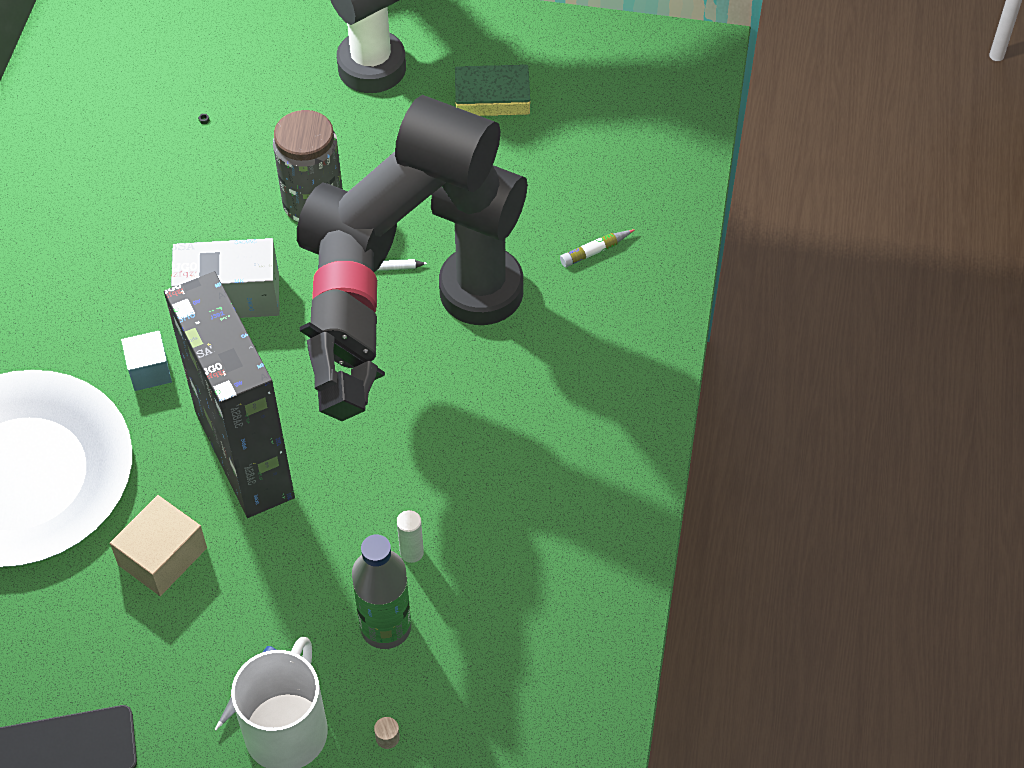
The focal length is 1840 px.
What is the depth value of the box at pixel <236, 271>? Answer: about 220 cm
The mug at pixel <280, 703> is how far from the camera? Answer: about 196 cm
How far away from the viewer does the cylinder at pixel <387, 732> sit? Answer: about 192 cm
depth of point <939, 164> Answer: about 337 cm
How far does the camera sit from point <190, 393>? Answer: about 213 cm
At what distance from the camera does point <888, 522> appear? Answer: about 295 cm
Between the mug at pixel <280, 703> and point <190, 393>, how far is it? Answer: about 39 cm
